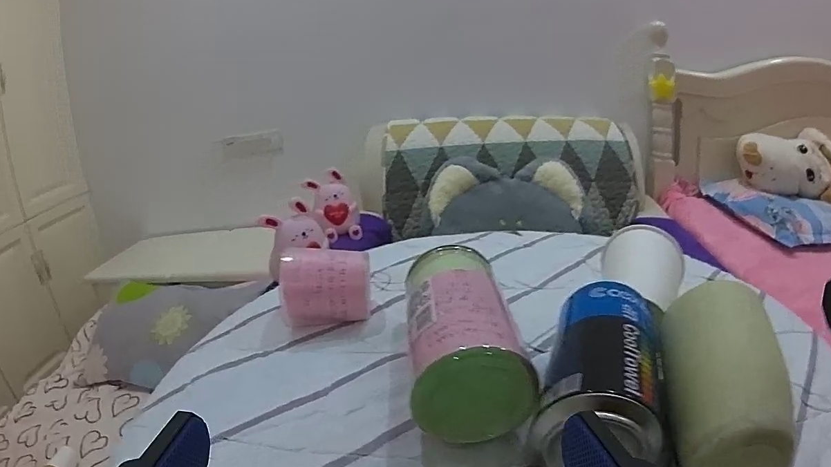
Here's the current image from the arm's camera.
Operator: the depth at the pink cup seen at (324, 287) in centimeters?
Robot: 32.2 cm
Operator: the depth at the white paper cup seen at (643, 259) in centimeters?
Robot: 26.3 cm
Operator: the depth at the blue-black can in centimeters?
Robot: 17.1 cm
